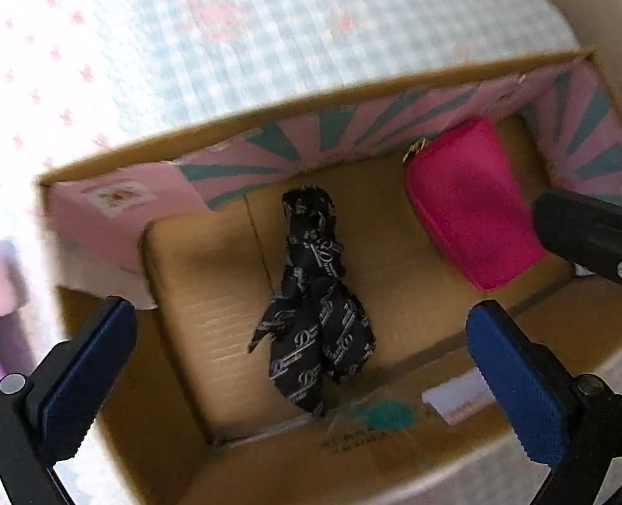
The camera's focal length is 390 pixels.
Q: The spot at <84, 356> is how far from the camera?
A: Around 0.081 metres.
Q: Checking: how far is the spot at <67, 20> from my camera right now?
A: Around 0.206 metres.
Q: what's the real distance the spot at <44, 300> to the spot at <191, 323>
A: Around 0.099 metres.
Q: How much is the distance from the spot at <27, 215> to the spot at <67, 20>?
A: Around 0.144 metres.
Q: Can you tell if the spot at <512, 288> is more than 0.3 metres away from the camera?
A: No.
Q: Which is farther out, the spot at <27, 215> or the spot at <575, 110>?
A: The spot at <27, 215>.
